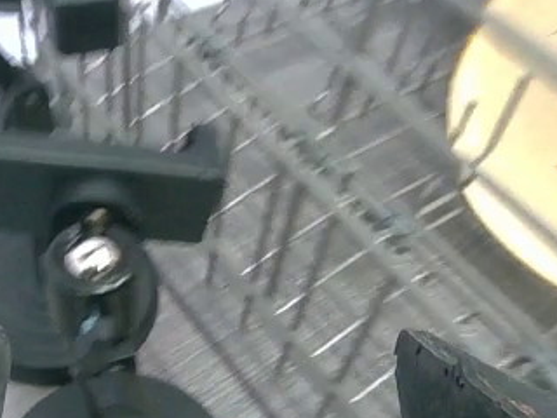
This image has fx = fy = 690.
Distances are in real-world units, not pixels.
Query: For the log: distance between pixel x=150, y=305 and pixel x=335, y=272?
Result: about 9 in
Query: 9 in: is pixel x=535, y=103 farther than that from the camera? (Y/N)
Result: Y
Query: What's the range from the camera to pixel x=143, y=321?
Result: about 7 in
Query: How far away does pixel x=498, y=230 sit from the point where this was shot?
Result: about 16 in
